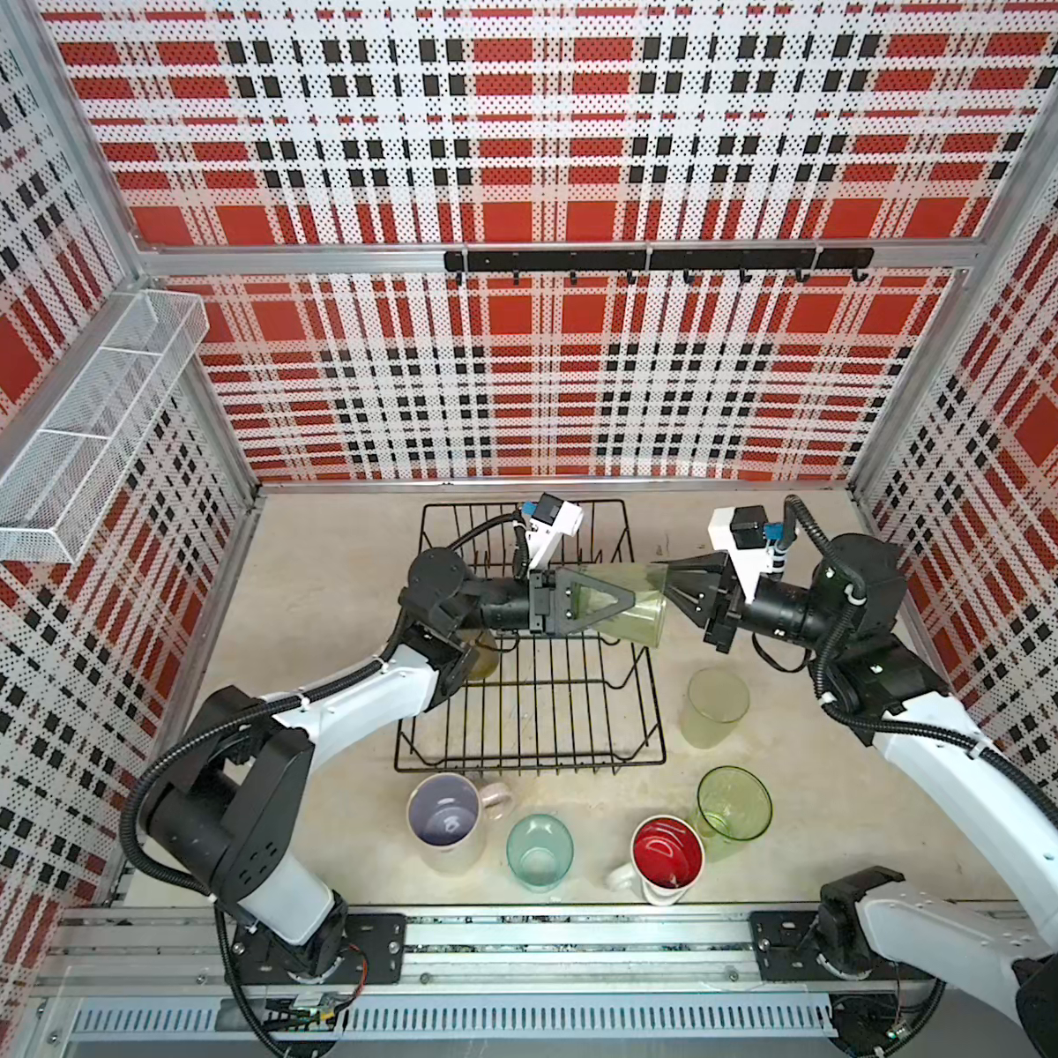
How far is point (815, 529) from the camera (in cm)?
47.2
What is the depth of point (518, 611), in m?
0.657
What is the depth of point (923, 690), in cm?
53.8
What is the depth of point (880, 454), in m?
1.181
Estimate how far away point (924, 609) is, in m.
1.086
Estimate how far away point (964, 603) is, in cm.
98.8
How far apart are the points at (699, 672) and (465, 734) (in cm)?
33.2
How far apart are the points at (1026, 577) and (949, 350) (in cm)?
37.4
